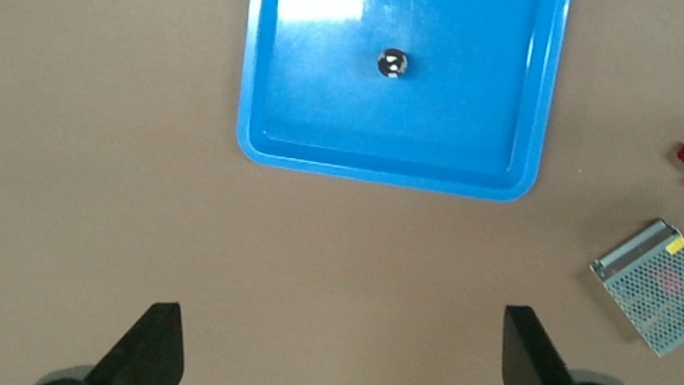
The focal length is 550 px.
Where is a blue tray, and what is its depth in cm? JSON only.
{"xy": [474, 14], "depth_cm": 59.9}
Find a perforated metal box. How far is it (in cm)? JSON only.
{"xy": [656, 275], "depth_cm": 59.3}
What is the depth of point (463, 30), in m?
0.60
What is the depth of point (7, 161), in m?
0.66
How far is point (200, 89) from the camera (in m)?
0.63
